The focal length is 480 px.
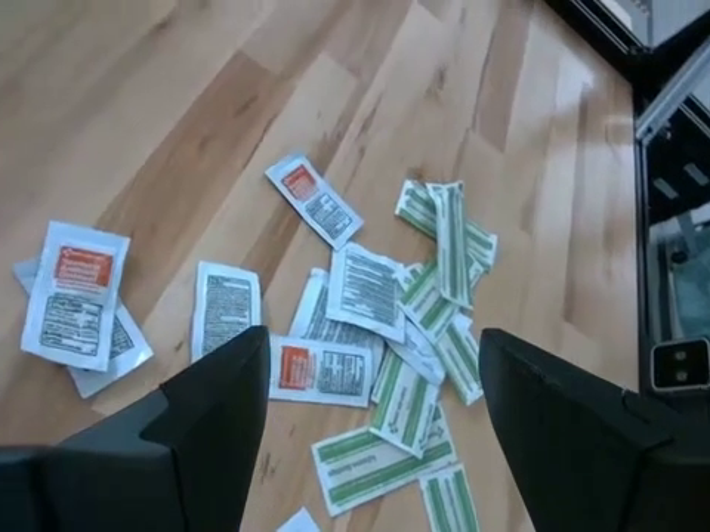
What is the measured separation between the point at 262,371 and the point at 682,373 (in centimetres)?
40.3

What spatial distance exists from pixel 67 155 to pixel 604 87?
0.596m

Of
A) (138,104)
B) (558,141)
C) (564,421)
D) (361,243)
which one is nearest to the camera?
(564,421)

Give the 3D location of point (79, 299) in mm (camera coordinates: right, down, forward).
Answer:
(-119, 14, 202)

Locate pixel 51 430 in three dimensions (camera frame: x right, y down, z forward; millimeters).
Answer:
(-121, 66, 183)

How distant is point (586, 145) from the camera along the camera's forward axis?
20.09 inches

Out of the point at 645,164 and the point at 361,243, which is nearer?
the point at 361,243

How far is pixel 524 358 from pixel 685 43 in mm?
687

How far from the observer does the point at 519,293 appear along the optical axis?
36.5cm

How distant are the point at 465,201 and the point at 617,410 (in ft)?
1.031

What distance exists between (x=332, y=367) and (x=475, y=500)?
116 millimetres

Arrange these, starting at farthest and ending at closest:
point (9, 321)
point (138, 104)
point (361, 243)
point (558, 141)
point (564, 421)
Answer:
point (558, 141), point (361, 243), point (138, 104), point (9, 321), point (564, 421)

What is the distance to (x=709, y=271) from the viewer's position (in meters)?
2.252

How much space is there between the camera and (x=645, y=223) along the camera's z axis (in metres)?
0.515

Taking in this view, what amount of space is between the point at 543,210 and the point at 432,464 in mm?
253

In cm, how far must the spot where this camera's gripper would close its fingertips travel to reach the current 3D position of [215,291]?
15.0

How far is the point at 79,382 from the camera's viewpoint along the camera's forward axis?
0.193 metres

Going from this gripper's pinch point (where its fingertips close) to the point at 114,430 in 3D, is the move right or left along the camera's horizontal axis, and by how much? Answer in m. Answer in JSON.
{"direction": "left", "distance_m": 0.037}

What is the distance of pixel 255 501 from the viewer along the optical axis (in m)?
0.214

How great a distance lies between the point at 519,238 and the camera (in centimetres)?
39.1

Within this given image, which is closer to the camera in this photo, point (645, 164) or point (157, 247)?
point (157, 247)

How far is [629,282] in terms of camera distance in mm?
455

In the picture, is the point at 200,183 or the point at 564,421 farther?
the point at 200,183

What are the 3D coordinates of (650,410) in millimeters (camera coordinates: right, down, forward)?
(42, 20, 69)

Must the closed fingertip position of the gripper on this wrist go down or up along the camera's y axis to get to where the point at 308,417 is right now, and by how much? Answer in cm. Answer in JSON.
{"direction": "down", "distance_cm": 5.7}

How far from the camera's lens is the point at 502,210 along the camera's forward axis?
0.391 m

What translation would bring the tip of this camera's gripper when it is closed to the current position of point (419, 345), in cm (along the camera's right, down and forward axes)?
(3.3, 2.8, 18.1)
